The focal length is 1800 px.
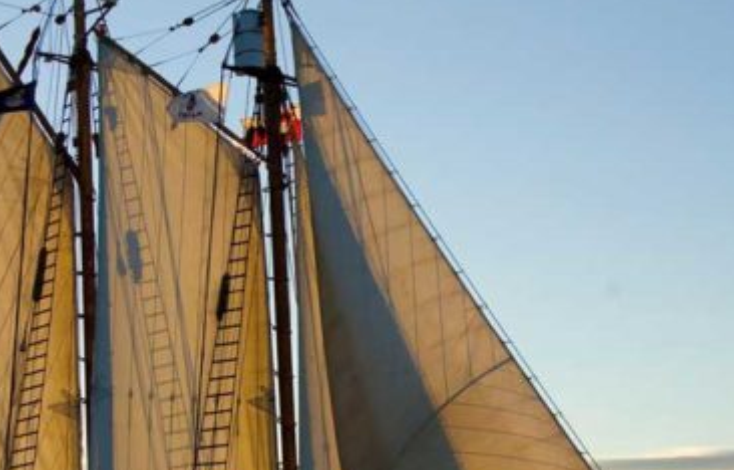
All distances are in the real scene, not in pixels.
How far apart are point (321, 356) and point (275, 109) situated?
22.8 ft

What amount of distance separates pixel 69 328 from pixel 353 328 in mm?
12382

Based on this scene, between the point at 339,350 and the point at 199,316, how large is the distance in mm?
6889

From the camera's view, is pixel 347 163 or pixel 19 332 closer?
pixel 347 163

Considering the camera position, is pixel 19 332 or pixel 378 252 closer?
pixel 378 252

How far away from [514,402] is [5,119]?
61.5ft

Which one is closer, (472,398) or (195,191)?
(472,398)

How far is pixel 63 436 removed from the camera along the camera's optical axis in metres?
47.4

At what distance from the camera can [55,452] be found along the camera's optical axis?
4730 centimetres

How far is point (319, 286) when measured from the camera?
39354 mm

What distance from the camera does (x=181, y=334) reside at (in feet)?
146

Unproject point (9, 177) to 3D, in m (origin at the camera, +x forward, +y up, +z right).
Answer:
(48.58, 1.54, -9.65)

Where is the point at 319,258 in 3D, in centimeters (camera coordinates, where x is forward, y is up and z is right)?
(3935, -50, -103)

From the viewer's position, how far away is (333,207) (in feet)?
129

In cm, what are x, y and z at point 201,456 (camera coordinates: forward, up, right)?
(4315, -533, -398)

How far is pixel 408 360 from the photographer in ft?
123

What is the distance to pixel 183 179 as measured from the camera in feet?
148

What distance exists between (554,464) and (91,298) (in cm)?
1636

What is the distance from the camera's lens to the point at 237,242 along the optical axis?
44.4 meters

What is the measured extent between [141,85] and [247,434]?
952cm

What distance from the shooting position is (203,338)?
44.1 meters
